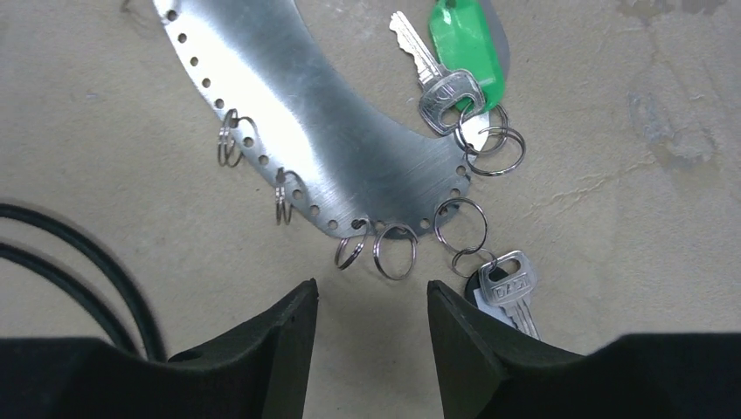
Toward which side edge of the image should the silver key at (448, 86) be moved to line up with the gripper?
left
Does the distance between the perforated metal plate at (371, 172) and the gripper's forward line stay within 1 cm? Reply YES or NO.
NO.
